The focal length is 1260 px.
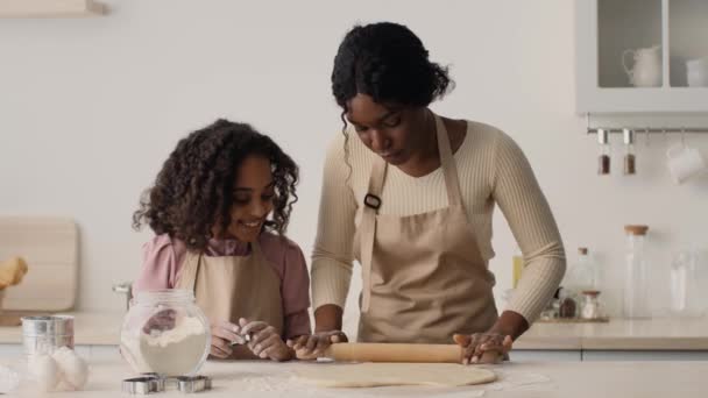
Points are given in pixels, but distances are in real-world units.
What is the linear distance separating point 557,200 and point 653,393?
1749 millimetres

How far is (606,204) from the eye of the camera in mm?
3594

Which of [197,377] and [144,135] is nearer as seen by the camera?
[197,377]

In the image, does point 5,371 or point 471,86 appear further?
point 471,86

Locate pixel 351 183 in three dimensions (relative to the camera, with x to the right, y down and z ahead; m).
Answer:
(-0.01, -0.03, 2.48)

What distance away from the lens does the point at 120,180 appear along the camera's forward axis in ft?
12.4

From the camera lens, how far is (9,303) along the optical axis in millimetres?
3754

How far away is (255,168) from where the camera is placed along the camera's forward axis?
2.39 meters

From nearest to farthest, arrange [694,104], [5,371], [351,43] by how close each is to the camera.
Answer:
[5,371]
[351,43]
[694,104]

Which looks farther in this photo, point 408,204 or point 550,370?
point 408,204

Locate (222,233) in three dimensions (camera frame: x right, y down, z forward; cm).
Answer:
(-25, 7, 243)

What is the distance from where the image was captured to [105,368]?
7.13 feet

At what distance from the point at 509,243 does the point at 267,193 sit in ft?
4.53

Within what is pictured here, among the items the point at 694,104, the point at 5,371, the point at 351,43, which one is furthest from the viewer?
the point at 694,104

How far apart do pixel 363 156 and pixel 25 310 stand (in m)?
1.66

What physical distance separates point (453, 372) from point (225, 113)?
186cm

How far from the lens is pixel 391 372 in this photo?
6.64 feet

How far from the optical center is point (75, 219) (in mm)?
3791

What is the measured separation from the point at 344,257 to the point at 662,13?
1373 mm

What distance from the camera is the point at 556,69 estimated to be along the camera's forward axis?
3586 mm

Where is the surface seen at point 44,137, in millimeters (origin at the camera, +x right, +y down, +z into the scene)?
(-938, -186, 3818)

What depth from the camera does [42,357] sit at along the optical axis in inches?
75.9

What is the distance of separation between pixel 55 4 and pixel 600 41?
153 centimetres
